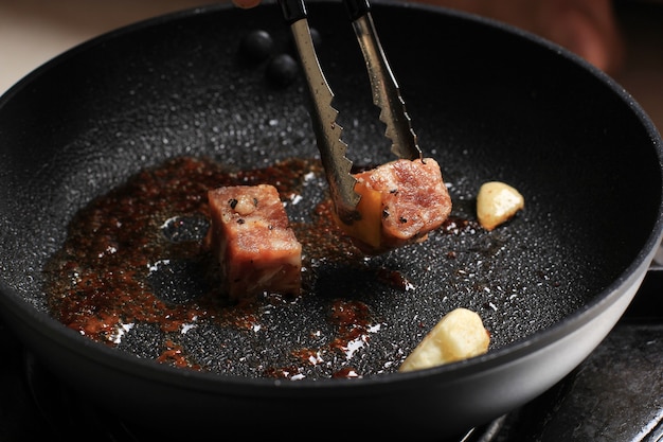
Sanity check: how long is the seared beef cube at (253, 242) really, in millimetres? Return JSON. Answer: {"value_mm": 38}
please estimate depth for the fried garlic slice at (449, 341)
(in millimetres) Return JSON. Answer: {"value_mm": 415}
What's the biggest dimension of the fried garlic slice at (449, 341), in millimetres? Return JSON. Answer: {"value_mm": 30}
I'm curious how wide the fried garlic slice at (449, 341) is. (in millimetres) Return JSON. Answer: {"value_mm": 14}
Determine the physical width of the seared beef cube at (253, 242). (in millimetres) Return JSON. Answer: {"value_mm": 26}
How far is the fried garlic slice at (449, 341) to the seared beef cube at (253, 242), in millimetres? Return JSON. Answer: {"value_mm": 73}
